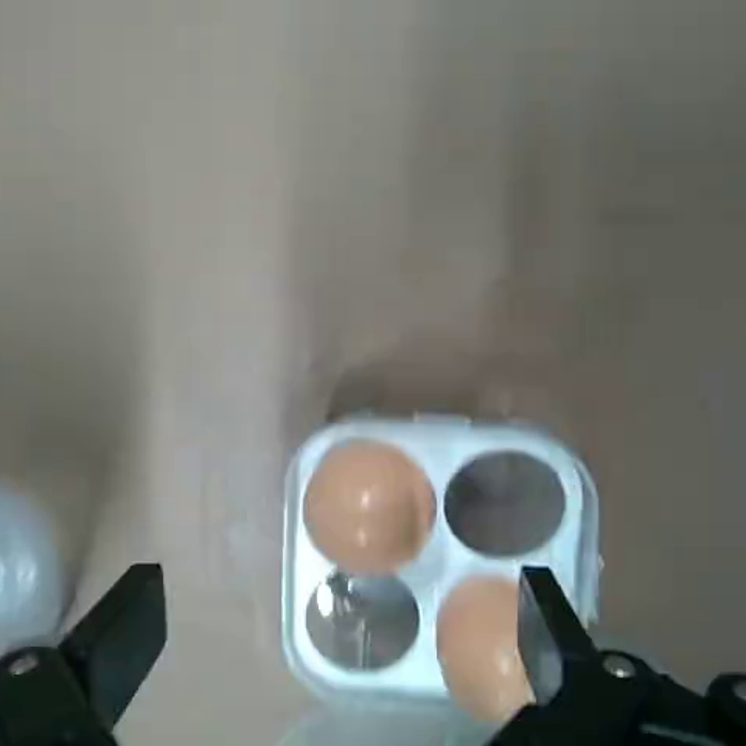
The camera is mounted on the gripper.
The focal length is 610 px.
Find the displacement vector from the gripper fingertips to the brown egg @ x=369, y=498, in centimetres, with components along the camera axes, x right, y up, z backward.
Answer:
(0.6, 1.4, -3.3)
